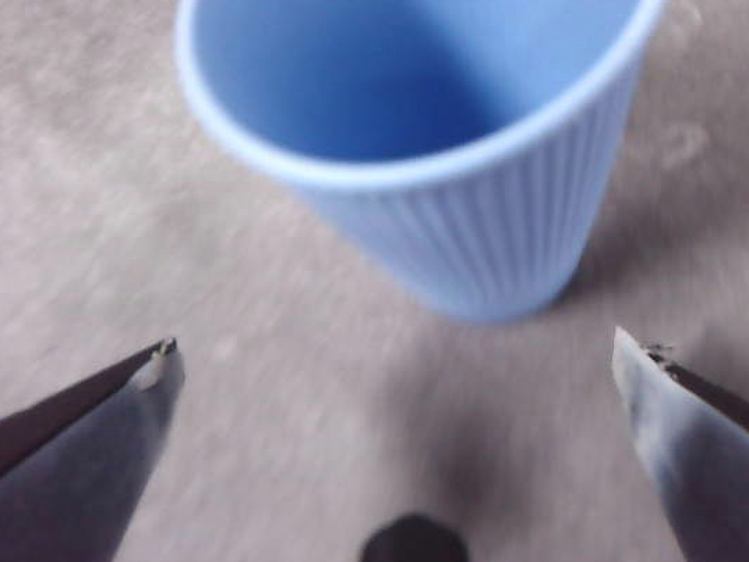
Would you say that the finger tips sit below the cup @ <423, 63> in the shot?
yes
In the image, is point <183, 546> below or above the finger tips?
below
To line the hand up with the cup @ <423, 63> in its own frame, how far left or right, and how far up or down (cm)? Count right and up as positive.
(0.5, 5.5)
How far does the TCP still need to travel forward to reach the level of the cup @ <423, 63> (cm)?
5.6
